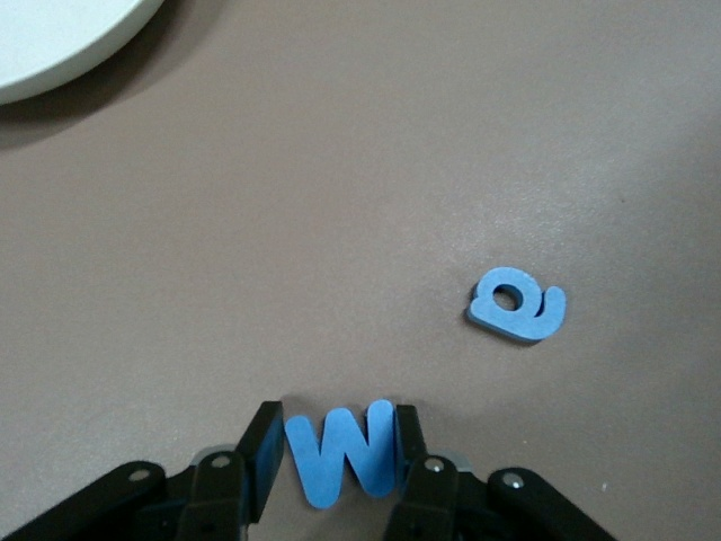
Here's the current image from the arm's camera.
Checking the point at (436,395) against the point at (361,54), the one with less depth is the point at (436,395).
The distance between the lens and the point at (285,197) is 18.2 centimeters.
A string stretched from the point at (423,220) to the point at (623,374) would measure 9.6 centimeters.
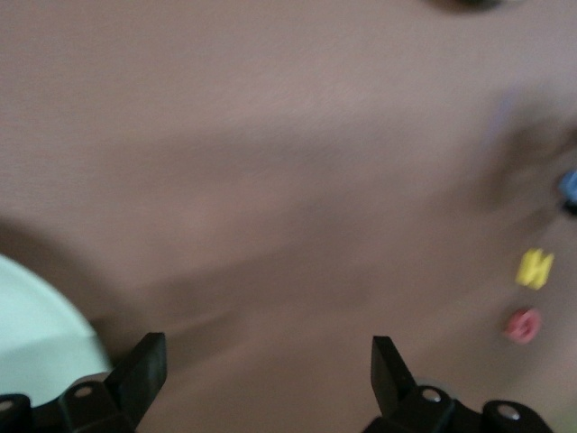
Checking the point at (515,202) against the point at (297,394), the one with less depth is the point at (297,394).
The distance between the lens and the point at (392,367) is 12.2 centimeters.
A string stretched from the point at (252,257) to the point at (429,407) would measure 13.9 centimeters.
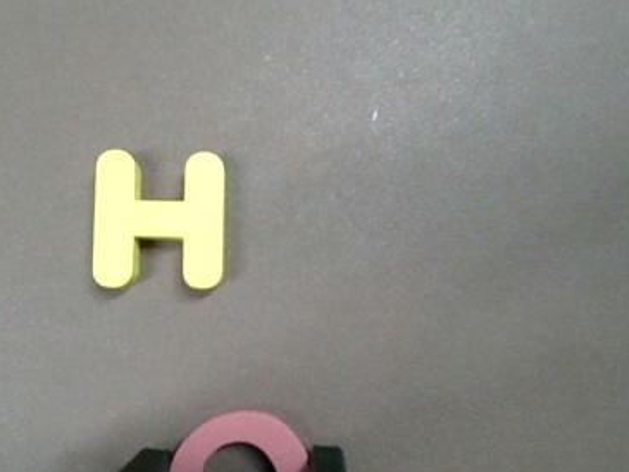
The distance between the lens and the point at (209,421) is 14.9 centimeters.
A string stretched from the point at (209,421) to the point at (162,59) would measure 8.7 centimeters.
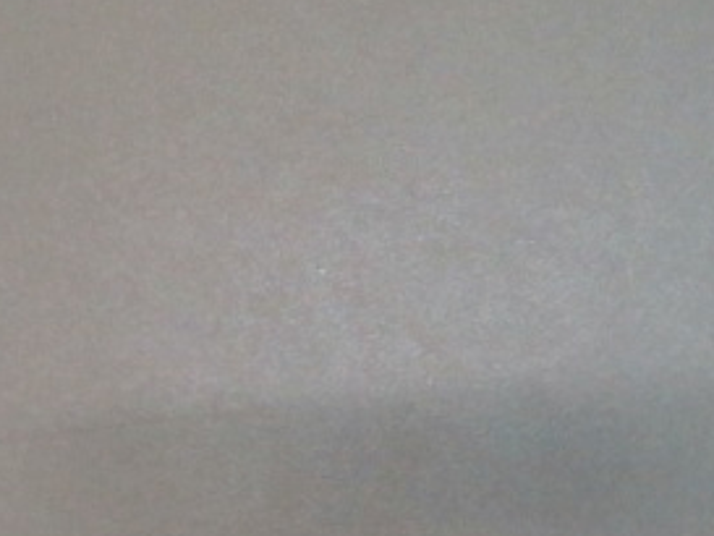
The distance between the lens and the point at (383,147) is 22.7 centimeters.
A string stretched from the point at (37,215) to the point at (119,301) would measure 2.3 centimeters.
